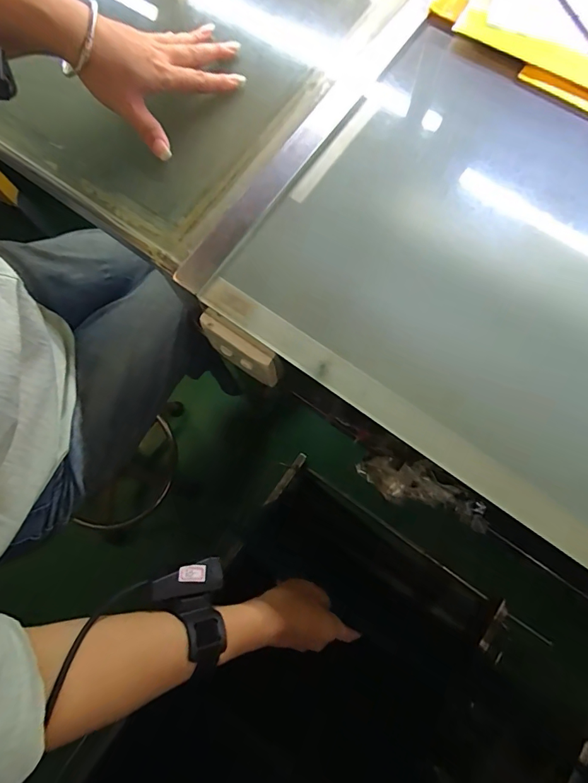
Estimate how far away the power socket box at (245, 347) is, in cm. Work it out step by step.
Edges: (199, 321), (280, 377)
Physical size ~ 10.6 cm
Size in pixels = sqrt((280 - 199)**2 + (377 - 321)**2) = 98 px
Focal length ~ 430 px
Depth = focal length * physical size / size in pixels = 430 * 10.6 / 98 = 46.5 cm
